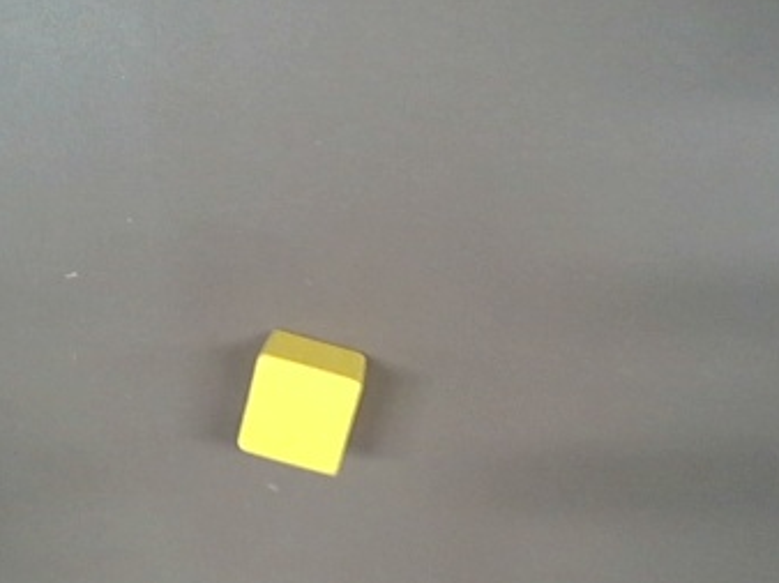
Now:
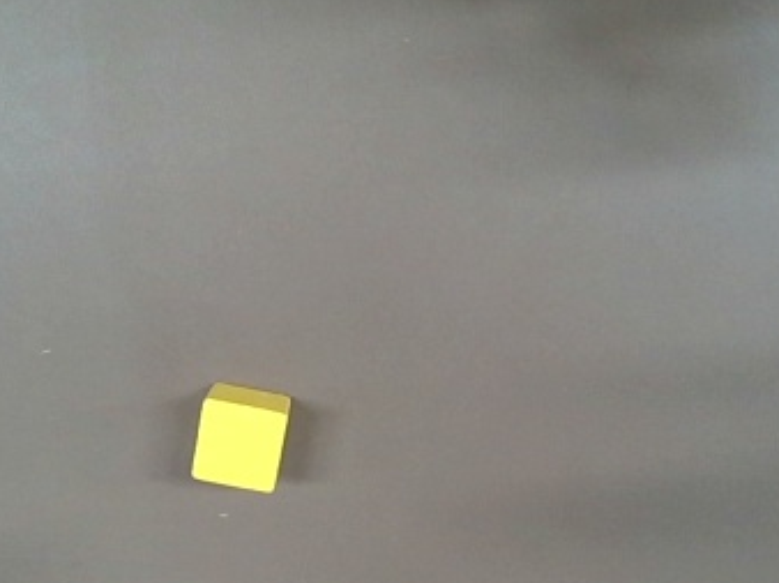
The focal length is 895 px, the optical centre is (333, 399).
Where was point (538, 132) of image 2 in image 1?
[722, 40]
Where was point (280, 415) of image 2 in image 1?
[352, 383]
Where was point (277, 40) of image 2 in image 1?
out of view
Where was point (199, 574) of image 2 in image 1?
[238, 551]
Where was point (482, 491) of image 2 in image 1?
[588, 488]
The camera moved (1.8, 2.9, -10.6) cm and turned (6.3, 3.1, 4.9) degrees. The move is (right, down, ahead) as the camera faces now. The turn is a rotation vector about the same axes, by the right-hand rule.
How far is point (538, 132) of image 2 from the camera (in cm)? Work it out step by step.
Same point in image 1: (722, 40)
Lens distortion: small
Corrected for the turn = (722, 40) rotated by (-6.3, -3.1, -4.9) degrees = (626, 128)
Disparity in x = 626 - 538 = 88 px
Pixels from centre = 626 - 333 = 293 px
Depth = (focal length × move right - pixels from centre × move ahead) / disparity = (895 × 1.8 - 293 × (-10.6)) / 88 = (1611 - (-3105.8)) / 88 = 4716.8 / 88 = 53.6 cm
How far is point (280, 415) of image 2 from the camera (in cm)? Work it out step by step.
Same point in image 1: (352, 383)
Lens distortion: small
Corrected for the turn = (352, 383) rotated by (-6.3, -3.1, -4.9) degrees = (306, 482)
Disparity in y = 482 - 415 = 67 px
Pixels from centre = 482 - 399 = 83 px
Depth = (focal length × move down - pixels from centre × move ahead) / disparity = (895 × 2.9 - 83 × (-10.6)) / 67 = (2595.5 - (-879.8)) / 67 = 3475.3 / 67 = 51.9 cm
